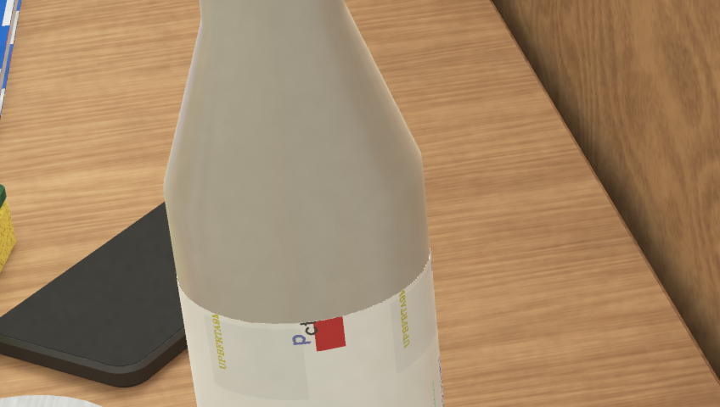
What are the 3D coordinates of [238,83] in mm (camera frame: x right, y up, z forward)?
(-26, 26, 390)

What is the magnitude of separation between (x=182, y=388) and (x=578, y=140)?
0.251 meters

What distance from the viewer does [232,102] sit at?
0.391 m

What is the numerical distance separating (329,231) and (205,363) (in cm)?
5.1

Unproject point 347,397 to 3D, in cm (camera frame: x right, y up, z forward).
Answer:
(-0.3, -4.4, 41.3)

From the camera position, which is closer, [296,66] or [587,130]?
[296,66]

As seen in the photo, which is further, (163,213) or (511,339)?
(163,213)

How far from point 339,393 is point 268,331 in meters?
0.022

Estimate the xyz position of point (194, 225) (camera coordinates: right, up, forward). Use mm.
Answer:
(-36, -5, 401)

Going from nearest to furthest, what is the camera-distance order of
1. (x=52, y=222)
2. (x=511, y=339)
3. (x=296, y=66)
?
(x=296, y=66)
(x=511, y=339)
(x=52, y=222)

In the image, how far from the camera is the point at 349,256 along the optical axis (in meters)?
0.398

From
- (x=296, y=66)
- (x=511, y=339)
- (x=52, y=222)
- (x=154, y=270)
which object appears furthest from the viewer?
(x=52, y=222)

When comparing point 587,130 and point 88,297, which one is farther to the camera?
point 587,130

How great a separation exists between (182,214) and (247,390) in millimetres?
44

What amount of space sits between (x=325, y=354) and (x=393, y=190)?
0.040 meters

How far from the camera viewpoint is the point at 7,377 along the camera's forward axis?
615 mm

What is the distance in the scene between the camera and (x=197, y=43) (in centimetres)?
40.1

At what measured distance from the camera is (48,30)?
907 mm

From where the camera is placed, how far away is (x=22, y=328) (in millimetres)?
627

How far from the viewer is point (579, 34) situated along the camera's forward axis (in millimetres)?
745

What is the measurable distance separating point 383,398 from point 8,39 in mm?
518

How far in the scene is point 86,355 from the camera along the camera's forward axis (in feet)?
1.991

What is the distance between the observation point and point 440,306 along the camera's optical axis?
0.630 meters
